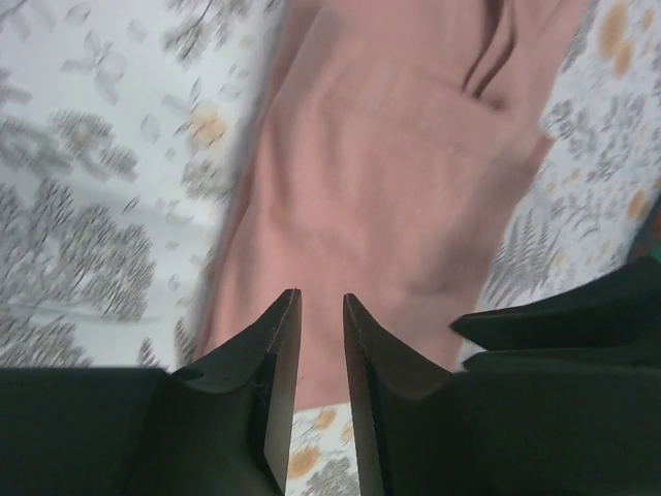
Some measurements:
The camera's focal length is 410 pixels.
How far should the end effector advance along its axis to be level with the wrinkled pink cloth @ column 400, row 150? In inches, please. 4.2
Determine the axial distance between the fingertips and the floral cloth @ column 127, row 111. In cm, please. 5.5
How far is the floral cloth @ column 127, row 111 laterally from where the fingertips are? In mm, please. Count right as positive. -72
